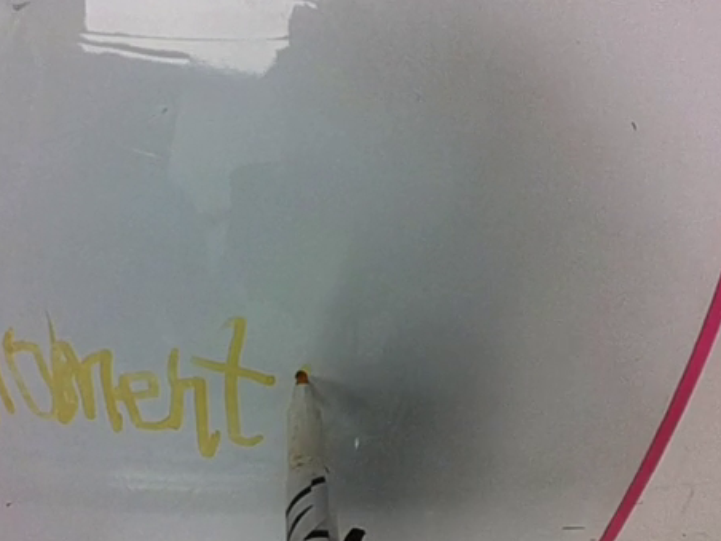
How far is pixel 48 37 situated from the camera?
108 millimetres

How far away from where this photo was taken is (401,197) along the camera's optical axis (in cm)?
13.0

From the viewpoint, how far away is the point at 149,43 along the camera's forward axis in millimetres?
112

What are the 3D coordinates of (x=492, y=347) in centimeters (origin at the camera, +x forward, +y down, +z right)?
(14.8, 2.1, 3.6)

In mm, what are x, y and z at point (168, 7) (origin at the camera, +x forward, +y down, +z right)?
(109, -60, -42)

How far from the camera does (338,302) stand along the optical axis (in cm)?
13.9

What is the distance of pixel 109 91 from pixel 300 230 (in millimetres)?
57

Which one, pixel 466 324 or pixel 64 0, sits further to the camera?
pixel 466 324

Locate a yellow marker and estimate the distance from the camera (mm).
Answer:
(305, 462), 113 mm

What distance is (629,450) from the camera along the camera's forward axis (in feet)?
0.55

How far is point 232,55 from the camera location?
115 millimetres

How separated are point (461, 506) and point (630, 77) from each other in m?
0.14

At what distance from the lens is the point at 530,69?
12.0cm

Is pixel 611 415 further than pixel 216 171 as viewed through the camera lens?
Yes

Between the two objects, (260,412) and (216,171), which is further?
(260,412)

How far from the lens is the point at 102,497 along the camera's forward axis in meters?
0.16

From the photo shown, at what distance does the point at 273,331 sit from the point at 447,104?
0.07 meters

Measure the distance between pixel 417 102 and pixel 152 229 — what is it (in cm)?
7.0
